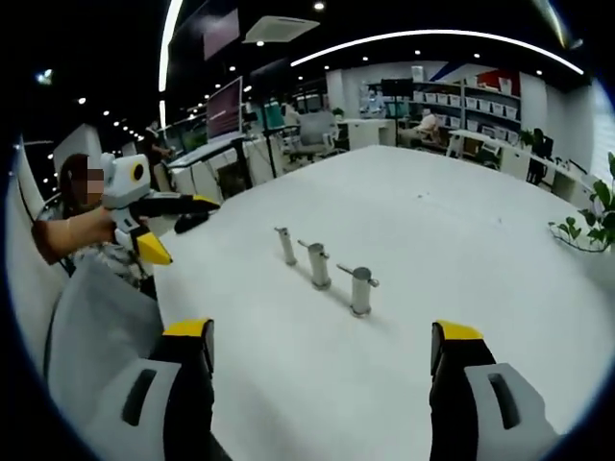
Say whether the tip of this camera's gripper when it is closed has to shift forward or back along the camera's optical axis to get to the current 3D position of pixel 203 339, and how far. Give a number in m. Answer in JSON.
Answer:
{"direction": "back", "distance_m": 0.069}

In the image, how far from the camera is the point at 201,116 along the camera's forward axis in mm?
4204

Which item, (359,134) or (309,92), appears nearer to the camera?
(359,134)

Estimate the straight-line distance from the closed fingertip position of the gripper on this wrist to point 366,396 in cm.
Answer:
10.1

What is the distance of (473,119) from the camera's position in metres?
3.033

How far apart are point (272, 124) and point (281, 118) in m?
0.102

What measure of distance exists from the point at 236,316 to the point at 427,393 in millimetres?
243

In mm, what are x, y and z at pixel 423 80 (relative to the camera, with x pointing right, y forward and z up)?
(2637, 3471, 3870)

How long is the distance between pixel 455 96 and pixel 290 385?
5493mm

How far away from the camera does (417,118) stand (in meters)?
4.161

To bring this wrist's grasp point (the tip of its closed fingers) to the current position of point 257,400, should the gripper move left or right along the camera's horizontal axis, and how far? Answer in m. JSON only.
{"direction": "left", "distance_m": 0.064}

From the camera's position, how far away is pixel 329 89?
204.37 inches

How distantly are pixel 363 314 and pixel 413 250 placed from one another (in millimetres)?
148

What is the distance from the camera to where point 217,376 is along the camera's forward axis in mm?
165

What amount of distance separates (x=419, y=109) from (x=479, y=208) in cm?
522.4

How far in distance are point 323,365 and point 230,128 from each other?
810mm

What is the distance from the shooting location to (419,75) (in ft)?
11.331

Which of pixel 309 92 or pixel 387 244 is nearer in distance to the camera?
pixel 387 244

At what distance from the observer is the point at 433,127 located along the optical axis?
3.676 metres

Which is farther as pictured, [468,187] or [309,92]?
[309,92]

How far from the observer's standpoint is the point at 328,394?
5.92 inches

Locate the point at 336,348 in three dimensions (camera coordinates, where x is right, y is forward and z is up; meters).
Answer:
(0.020, 0.193, -0.121)

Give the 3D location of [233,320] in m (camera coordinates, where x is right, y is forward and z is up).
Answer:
(-0.109, 0.234, -0.112)

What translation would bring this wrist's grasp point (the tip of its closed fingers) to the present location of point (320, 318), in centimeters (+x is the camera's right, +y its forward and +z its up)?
(-0.1, 10.3, -3.8)

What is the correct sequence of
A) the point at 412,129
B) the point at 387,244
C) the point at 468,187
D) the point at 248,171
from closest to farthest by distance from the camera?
the point at 387,244, the point at 468,187, the point at 248,171, the point at 412,129

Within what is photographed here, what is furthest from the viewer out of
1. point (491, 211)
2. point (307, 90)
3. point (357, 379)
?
point (307, 90)

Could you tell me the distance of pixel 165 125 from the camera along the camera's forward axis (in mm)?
3669
